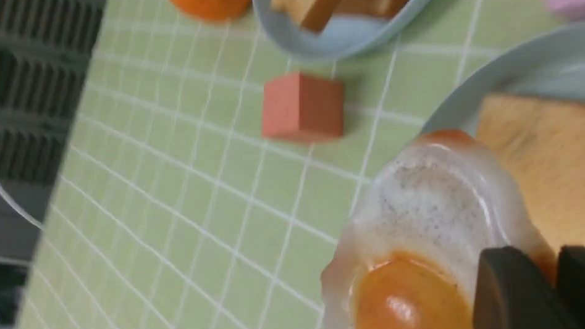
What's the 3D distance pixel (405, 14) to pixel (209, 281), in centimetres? Approximately 25.0 cm
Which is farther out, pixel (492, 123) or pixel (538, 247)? Pixel (492, 123)
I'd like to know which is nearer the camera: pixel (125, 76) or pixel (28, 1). Pixel (125, 76)
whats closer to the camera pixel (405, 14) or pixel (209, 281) Pixel (405, 14)
